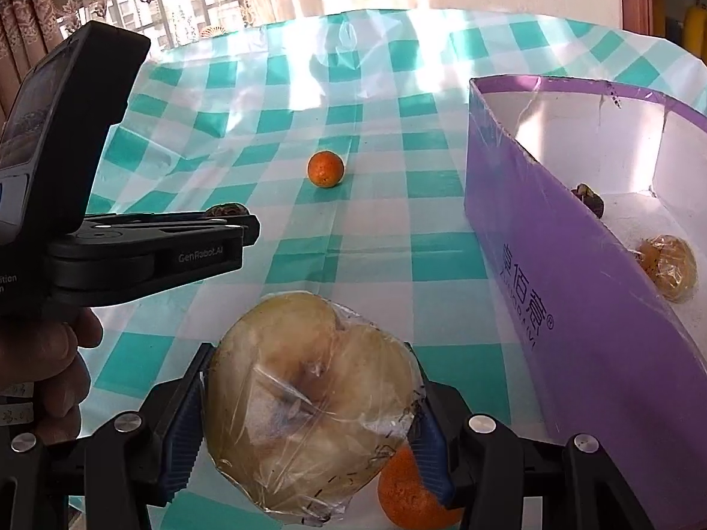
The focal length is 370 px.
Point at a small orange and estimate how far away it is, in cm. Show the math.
Pixel: (324, 169)
Opposite edges: (325, 150), (325, 188)
Apparent size = 188 - 150 = 38 px
Physical size ≈ 3.8 cm
Depth = focal length × physical size / apparent size = 370 × 3.8 / 38 = 37.0 cm
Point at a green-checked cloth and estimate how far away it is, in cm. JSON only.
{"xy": [227, 120], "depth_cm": 58.8}
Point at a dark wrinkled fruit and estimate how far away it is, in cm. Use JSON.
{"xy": [584, 191], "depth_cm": 25.3}
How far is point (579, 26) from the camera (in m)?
0.39
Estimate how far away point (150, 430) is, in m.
0.07
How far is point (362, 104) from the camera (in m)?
0.55
